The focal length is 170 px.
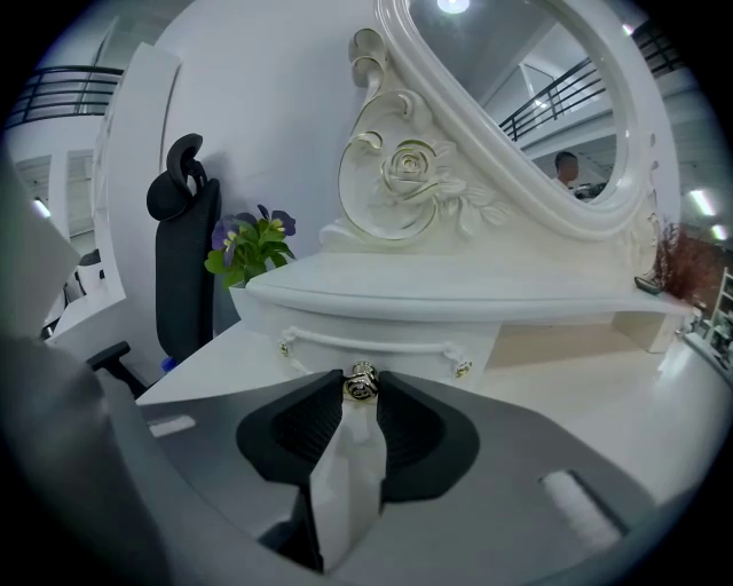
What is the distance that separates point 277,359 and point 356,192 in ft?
0.680

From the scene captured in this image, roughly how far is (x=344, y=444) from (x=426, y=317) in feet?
0.326

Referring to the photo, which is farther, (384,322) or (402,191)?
(402,191)

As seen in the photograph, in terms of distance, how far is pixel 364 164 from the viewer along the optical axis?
0.578 ft

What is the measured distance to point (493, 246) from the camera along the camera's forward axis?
0.179 metres

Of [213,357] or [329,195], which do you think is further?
[329,195]

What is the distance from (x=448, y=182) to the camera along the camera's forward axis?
16.5 centimetres

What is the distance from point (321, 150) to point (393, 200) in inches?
7.61

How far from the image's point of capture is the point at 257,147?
0.272 m

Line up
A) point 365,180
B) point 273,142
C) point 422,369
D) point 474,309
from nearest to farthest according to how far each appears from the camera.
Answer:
point 474,309 → point 422,369 → point 365,180 → point 273,142

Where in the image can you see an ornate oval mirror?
(515, 103)

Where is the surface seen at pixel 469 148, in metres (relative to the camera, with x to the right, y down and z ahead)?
(0.114, -0.155, 0.142)

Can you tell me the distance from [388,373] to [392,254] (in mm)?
140

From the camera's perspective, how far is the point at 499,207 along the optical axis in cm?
16.2

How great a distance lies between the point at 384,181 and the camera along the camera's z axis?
171 millimetres

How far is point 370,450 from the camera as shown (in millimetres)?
88

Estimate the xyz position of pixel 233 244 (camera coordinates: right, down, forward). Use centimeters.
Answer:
(-13.8, -4.7, 15.4)

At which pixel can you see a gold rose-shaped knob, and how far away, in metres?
[363,381], 0.101 metres

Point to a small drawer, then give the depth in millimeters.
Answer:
(401,349), 107 millimeters

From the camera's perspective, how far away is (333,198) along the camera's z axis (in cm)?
27.6
